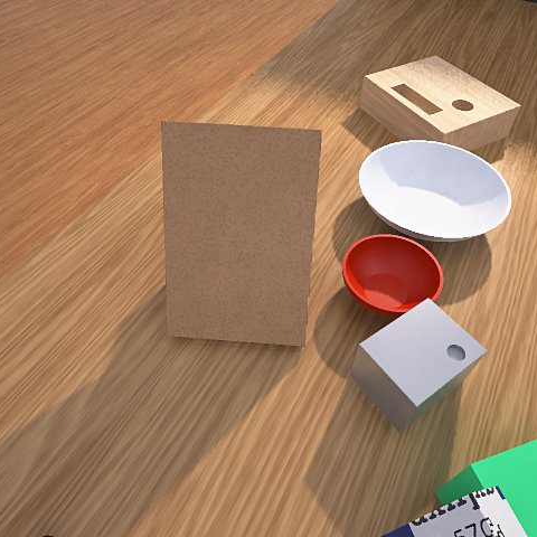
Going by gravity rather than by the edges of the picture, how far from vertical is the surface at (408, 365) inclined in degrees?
approximately 90 deg
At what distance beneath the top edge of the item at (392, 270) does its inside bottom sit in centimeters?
approximately 3.1 cm
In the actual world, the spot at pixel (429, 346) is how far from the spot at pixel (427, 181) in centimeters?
approximately 26.1 cm
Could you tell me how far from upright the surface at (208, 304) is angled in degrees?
approximately 33 deg
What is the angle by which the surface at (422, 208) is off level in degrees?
approximately 0 deg
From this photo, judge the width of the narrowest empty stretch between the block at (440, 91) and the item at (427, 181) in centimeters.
approximately 0.8 cm
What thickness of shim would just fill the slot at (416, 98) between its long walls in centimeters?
approximately 2.4 cm
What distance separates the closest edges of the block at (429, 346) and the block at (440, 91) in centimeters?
approximately 25.3 cm
